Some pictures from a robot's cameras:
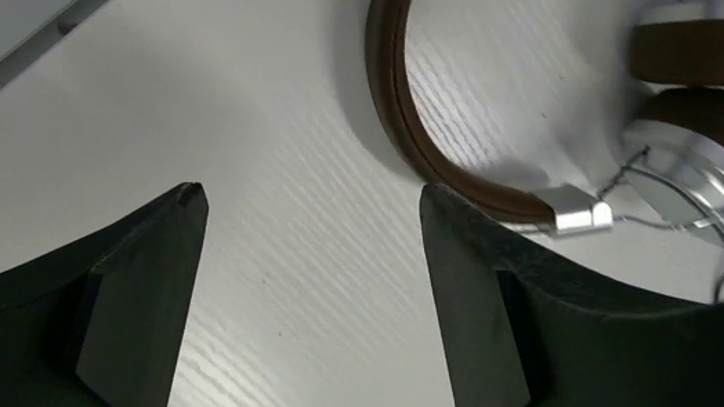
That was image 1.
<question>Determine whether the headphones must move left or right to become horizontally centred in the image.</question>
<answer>left</answer>
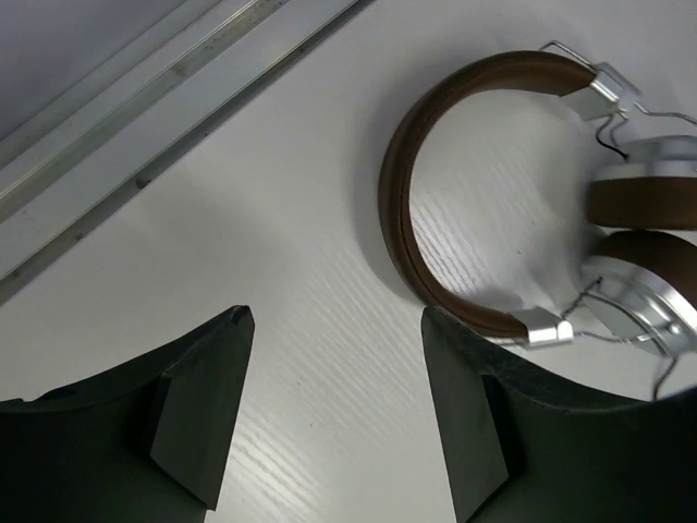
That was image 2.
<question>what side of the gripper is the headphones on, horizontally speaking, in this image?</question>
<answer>right</answer>
